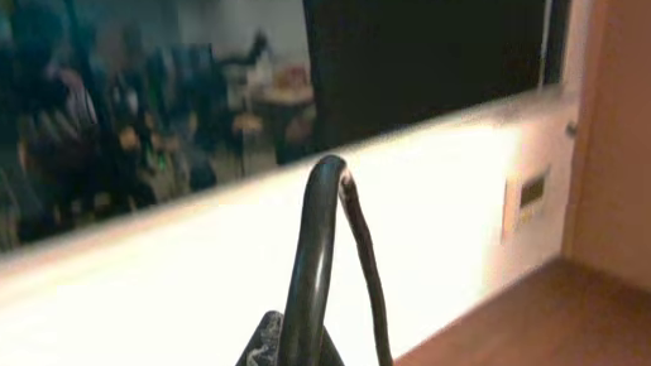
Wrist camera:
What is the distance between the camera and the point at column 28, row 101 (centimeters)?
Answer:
I'd say 38.3 centimeters.
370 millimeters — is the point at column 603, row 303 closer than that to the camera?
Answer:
no
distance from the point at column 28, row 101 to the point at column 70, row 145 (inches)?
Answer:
Best guess: 2.2 inches.
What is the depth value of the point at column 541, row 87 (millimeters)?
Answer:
Close to 874 millimeters.
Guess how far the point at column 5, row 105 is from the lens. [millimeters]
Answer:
Approximately 374 millimeters.
